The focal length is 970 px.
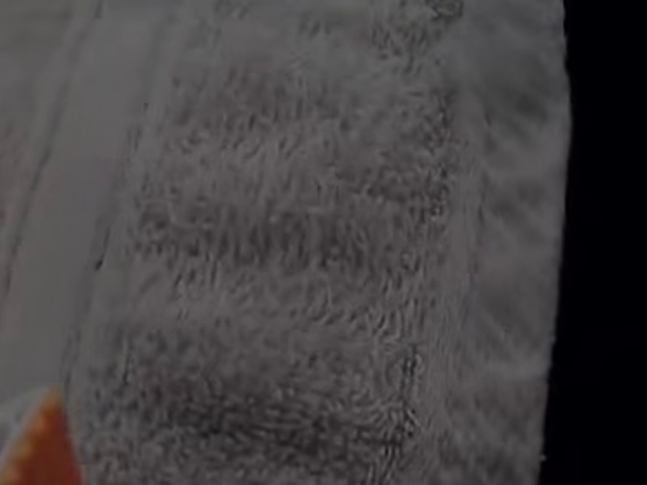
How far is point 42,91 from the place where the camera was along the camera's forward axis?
0.162 metres

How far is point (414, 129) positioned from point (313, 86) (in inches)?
0.73

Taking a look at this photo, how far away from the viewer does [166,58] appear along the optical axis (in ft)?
0.514

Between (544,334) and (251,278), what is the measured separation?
42 millimetres

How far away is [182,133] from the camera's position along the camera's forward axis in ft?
0.490

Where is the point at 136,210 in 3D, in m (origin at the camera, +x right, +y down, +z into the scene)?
(-0.029, -0.005, 0.145)

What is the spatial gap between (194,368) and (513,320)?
1.74 inches

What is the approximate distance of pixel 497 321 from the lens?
12.4 centimetres

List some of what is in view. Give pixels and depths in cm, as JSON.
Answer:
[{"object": "towel", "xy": [279, 246], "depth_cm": 13.6}]

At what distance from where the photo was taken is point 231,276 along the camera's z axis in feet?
0.448

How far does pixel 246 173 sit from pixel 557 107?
0.153ft

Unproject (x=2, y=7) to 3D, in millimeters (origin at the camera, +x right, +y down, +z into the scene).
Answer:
(-65, -47, 175)

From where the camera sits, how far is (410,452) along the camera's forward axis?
12.0cm

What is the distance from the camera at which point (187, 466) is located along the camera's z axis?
127 mm

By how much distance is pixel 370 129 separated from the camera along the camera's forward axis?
0.141 metres
